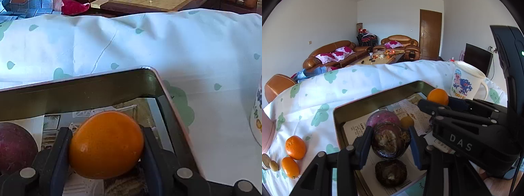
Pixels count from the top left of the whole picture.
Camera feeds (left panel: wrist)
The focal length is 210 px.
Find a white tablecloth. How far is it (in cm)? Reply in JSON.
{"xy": [88, 46], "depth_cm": 23.8}
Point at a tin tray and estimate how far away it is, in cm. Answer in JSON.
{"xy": [68, 88], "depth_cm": 18.9}
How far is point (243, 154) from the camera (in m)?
0.143
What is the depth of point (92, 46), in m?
0.237
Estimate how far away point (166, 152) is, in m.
0.094
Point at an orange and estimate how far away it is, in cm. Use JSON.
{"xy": [106, 144], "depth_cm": 9.6}
